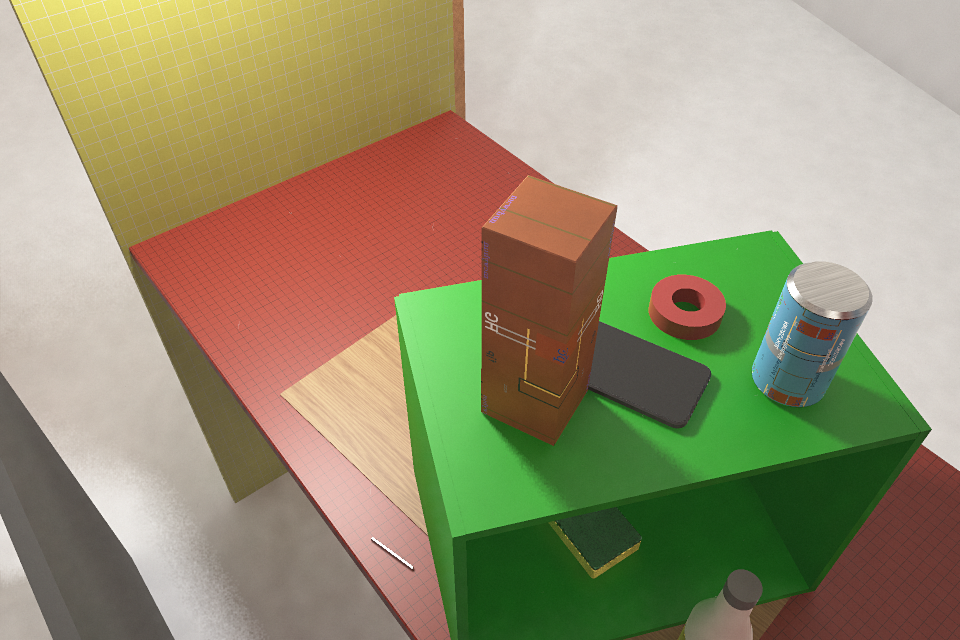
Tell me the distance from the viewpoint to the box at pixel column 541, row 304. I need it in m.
0.56 m
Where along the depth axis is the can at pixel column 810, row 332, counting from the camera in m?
0.63 m
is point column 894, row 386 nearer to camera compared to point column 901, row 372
yes
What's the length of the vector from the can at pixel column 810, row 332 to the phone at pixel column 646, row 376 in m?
0.15 m
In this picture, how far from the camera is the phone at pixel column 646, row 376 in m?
0.71 m
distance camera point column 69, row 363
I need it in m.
2.25 m
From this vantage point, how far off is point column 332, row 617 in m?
1.75 m
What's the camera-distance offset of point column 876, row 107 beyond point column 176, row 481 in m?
1.19 m
